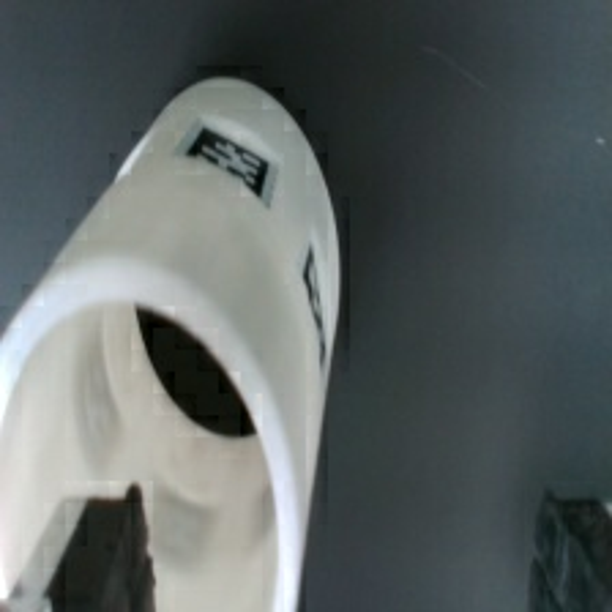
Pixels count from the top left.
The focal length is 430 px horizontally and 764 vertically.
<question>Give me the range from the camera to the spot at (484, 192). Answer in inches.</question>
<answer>6.7 inches</answer>
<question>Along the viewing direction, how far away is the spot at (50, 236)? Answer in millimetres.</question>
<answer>176 millimetres</answer>
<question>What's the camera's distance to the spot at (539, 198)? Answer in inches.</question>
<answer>6.8 inches</answer>
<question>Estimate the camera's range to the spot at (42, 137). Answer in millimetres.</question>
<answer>169 millimetres</answer>
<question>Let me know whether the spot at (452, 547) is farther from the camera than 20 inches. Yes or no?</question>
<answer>No</answer>
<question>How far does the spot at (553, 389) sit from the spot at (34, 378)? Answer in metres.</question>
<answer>0.187 metres</answer>
